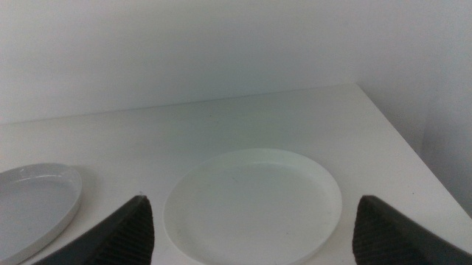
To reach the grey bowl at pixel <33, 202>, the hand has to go left.
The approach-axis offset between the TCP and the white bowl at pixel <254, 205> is 21.4cm.
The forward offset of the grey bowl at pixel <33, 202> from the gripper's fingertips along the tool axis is 26.0cm.
